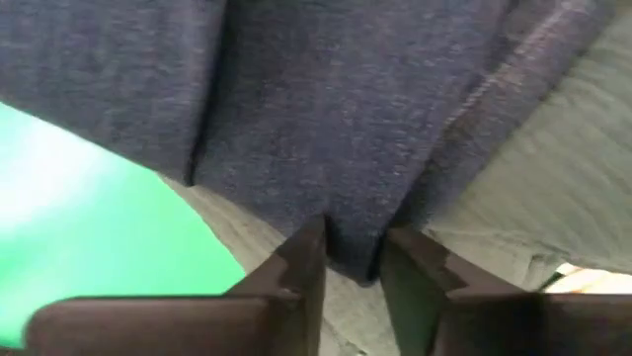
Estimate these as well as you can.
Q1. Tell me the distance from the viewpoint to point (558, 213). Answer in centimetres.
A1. It's about 9.6 centimetres away.

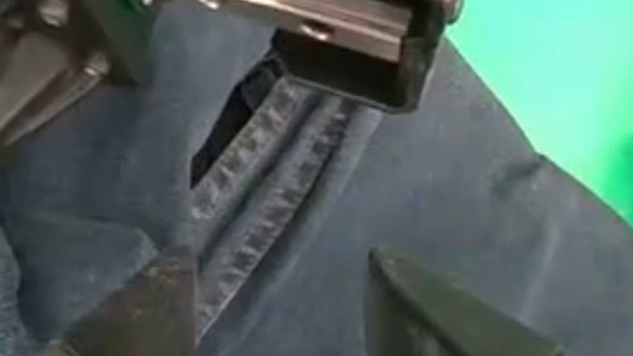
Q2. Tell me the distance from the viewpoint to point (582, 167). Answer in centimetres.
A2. It's about 42.7 centimetres away.

